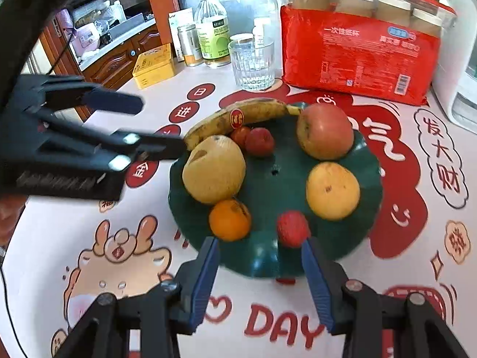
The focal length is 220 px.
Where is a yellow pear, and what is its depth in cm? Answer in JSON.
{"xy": [332, 190], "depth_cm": 18.7}
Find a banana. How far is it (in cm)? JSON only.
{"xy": [244, 113], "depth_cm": 27.3}
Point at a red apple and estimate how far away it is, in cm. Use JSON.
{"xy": [325, 132], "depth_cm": 22.8}
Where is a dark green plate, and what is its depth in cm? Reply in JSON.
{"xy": [369, 184], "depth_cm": 22.2}
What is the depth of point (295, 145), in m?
0.278
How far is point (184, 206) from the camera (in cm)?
22.4
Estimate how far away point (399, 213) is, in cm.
22.0
